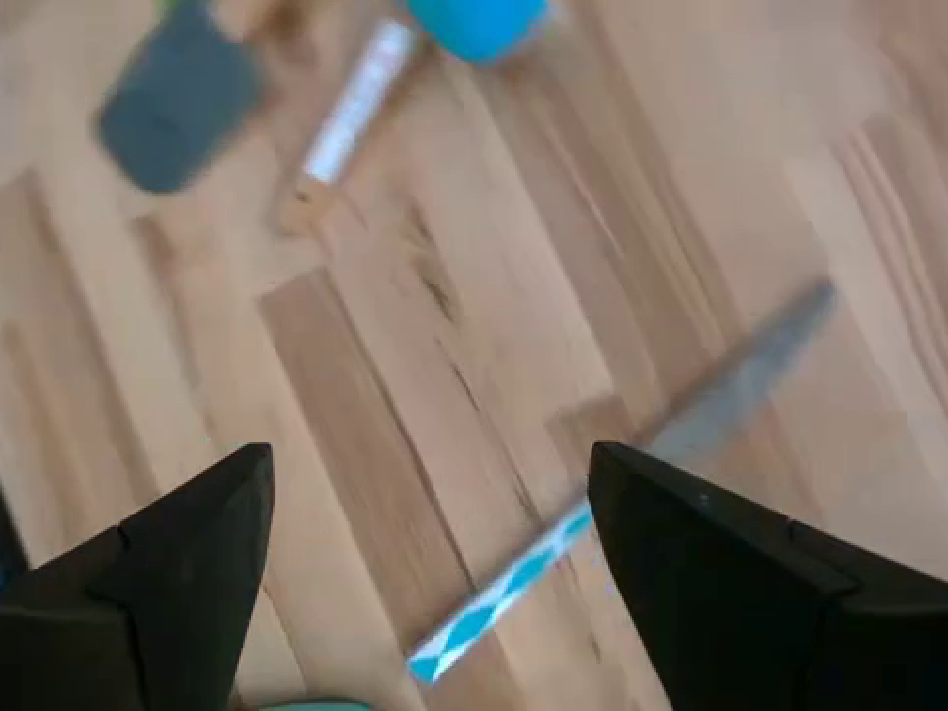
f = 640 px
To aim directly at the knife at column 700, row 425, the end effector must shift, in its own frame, down.
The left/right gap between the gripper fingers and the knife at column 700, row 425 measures 4.5 inches right.
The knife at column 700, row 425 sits 9.9 inches from the camera.
